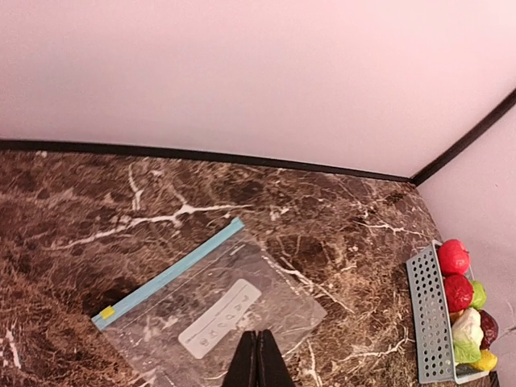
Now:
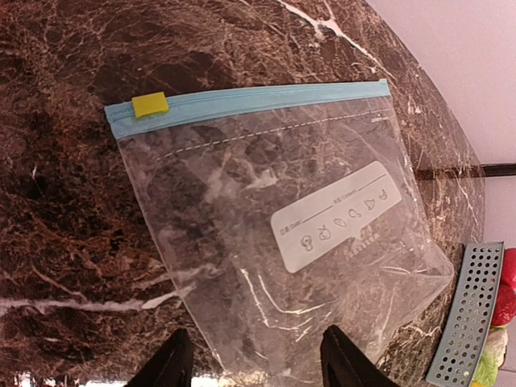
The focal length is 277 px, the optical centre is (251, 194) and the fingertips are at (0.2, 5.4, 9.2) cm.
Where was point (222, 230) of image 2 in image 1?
[158, 350]
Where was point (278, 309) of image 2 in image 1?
[205, 378]
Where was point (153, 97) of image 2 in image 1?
[107, 309]
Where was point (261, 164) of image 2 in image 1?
[166, 315]
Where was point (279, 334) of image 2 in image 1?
out of view
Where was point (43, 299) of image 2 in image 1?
out of view
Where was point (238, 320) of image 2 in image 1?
out of view
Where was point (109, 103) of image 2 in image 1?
[92, 316]
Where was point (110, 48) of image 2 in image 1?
[81, 293]
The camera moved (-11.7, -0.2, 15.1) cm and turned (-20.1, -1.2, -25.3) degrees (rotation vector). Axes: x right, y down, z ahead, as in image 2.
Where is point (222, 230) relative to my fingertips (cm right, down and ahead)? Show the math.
In image 1: (158, 350)
Lens distortion: too large to triangulate
Estimated depth ≈ 13.1 cm
Right of the camera = (x - centre x) * depth / focal length = (222 - 251) * 13.1 / 277 = -1.4 cm
Down from the camera = (y - centre y) * depth / focal length = (230 - 194) * 13.1 / 277 = 1.7 cm
From the fingertips = (right, down, depth) - fingertips = (-1.4, 1.7, 13.1) - (0.2, 5.4, 9.2) = (-1.6, -3.7, 3.9) cm
If I closed now, would that point be between the fingertips? no
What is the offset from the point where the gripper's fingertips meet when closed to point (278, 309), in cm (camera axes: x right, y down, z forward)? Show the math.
In image 1: (205, 378)
Lens distortion: too large to triangulate
Estimated depth ≈ 14.9 cm
Right of the camera ≈ 1.6 cm
Down from the camera ≈ 6.5 cm
From the fingertips = (right, down, depth) - fingertips = (1.6, 6.5, 14.9) - (0.2, 5.4, 9.2) = (1.4, 1.1, 5.7) cm
If I closed now, would that point be between the fingertips? no
